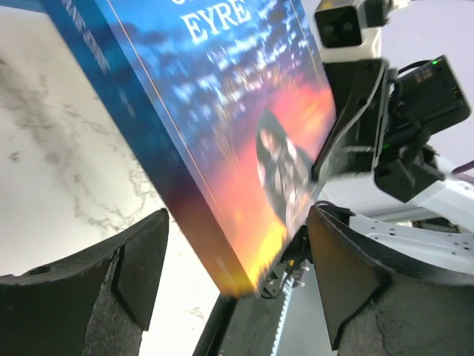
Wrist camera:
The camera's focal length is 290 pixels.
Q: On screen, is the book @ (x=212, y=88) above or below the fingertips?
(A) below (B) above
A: B
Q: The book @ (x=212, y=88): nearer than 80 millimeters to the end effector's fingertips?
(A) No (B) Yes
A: B
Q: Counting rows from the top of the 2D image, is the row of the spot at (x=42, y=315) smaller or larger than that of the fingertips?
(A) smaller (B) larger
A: B
